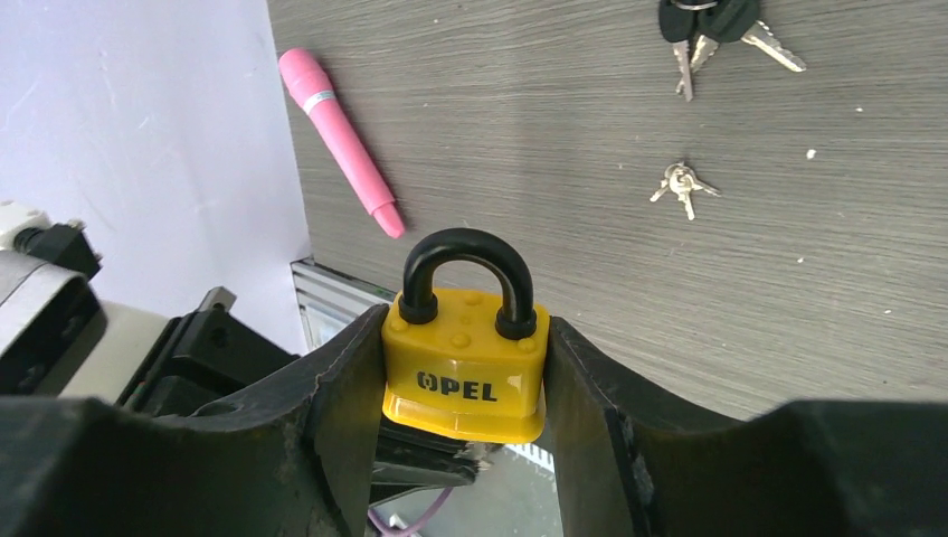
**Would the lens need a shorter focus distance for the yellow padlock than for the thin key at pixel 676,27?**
Yes.

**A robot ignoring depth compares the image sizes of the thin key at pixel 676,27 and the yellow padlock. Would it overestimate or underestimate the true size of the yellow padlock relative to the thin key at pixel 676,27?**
Overestimate.

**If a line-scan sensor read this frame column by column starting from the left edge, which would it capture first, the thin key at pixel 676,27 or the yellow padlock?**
The yellow padlock.

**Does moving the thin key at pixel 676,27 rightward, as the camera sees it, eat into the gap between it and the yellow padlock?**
No.

